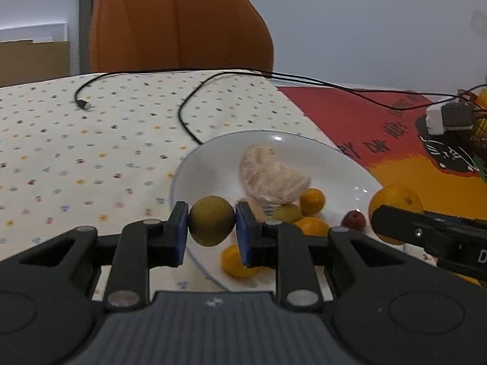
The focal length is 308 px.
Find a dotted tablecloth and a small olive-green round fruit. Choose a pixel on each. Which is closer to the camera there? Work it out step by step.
Dotted tablecloth: at (12, 158), depth ≈ 27.7 cm
Small olive-green round fruit: at (212, 220), depth ≈ 13.0 cm
Compare the depths: 13.0 < 27.7
Closer to the camera: small olive-green round fruit
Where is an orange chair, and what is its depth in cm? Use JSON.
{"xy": [176, 27], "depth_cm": 64.7}
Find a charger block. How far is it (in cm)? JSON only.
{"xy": [449, 117], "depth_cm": 44.8}
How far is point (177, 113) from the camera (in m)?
0.391
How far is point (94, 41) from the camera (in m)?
0.475
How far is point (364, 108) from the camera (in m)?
0.513
